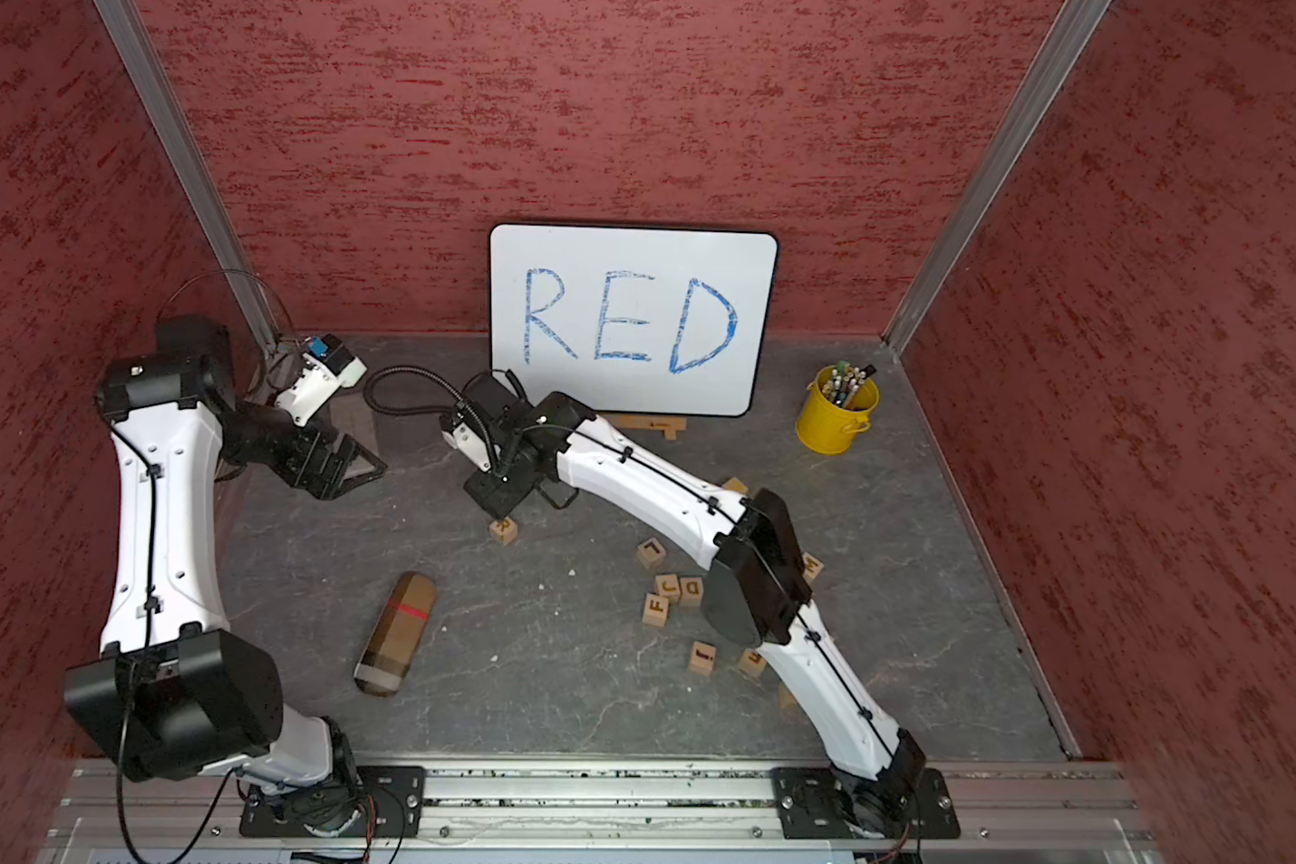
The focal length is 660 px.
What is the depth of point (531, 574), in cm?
94.1
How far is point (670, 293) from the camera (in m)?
0.98
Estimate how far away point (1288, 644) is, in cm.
60.3
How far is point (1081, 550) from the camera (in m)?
0.84
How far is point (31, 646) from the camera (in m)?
0.71
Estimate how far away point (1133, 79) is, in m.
0.77
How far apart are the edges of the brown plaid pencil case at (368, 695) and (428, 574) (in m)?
0.17
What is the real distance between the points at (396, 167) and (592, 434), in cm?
58.4
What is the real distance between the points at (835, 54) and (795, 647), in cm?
74.7
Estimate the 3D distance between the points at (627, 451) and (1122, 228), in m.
0.67
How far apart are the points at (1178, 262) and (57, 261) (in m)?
1.24
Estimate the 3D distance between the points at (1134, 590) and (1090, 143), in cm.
54.7
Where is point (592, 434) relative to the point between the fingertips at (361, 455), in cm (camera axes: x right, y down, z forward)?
25.6, -2.9, -9.8
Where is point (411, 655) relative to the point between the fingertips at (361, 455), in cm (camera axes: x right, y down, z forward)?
3.5, 26.6, 10.1
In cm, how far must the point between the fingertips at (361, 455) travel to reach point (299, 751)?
29.6
